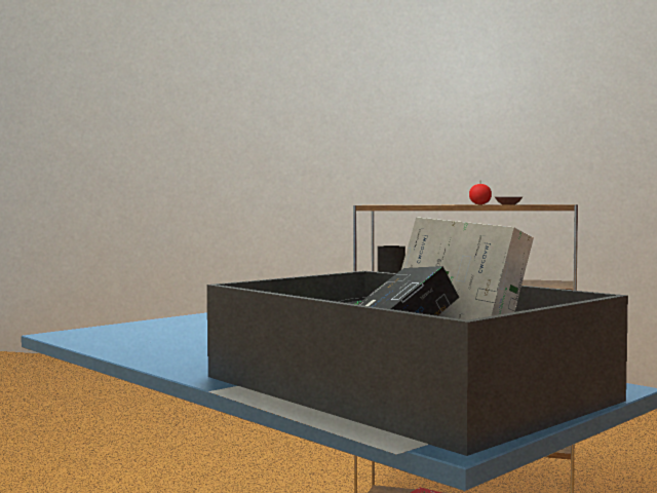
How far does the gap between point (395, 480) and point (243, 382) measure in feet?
5.159

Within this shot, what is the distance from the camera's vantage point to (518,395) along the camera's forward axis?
3.467 feet

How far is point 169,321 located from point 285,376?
901 mm

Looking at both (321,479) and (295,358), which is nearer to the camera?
(295,358)

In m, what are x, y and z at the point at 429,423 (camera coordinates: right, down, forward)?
(0.133, 0.233, 1.033)

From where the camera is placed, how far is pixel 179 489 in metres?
2.684

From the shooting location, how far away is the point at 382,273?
163.7cm

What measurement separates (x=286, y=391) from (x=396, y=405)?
24.5cm

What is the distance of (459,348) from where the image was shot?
990 millimetres

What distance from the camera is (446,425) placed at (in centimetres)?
101.2

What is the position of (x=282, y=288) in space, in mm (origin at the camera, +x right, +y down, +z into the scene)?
(-89, 81, 1531)

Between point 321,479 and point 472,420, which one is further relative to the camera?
point 321,479

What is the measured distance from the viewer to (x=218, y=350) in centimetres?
140.9

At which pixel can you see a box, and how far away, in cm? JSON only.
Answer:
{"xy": [473, 263], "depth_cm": 123.8}

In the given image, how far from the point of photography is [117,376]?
155.6cm

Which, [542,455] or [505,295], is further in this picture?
[505,295]

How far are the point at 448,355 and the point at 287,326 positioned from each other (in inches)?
13.02

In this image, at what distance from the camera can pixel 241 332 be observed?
135.1cm
